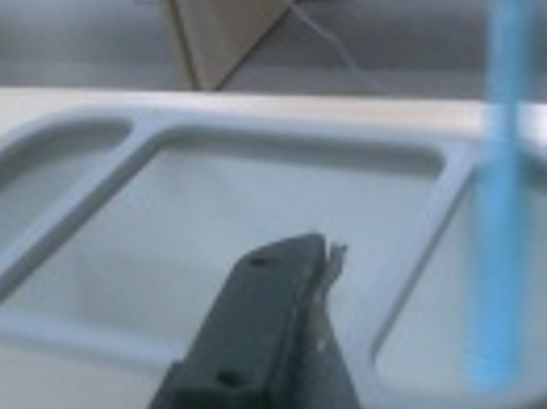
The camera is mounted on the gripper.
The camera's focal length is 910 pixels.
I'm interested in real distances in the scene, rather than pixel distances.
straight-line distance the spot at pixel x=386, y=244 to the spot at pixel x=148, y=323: 6.5 centimetres
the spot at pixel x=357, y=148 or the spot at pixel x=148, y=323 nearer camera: the spot at pixel x=357, y=148
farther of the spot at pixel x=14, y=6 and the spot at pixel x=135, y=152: the spot at pixel x=14, y=6
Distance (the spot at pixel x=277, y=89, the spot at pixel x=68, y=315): 171.5 centimetres
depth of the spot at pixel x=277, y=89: 189.6 centimetres
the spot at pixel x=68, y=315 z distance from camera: 20.2 centimetres
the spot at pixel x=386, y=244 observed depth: 20.8 centimetres
